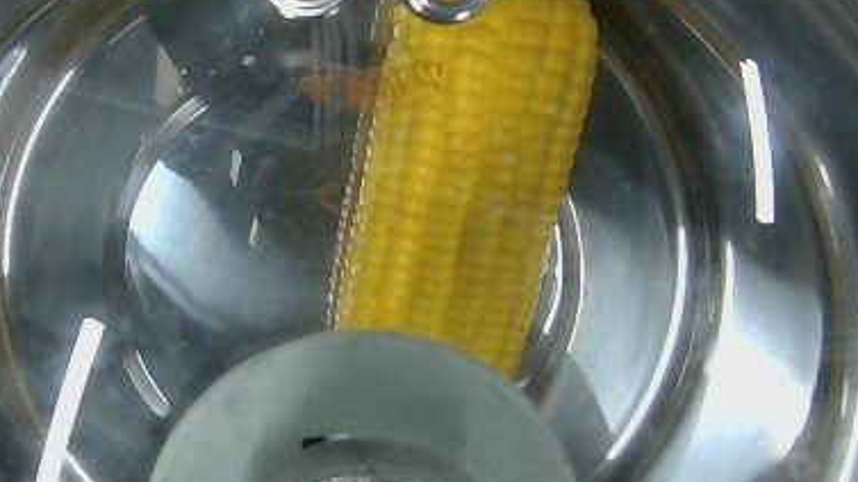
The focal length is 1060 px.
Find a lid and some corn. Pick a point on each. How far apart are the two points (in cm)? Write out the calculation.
Lid: at (44, 189), depth ≈ 27.4 cm
Corn: at (474, 126), depth ≈ 23.3 cm
Difference across the image ≈ 10.5 cm
Depth difference = 27.4 − 23.3 = 4.1 cm
Total distance = √(difference across the image² + depth difference²) = √(10.5² + 4.1²) = 11.3 cm
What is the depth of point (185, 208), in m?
0.301
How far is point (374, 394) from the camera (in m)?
0.163
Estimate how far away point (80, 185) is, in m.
0.283
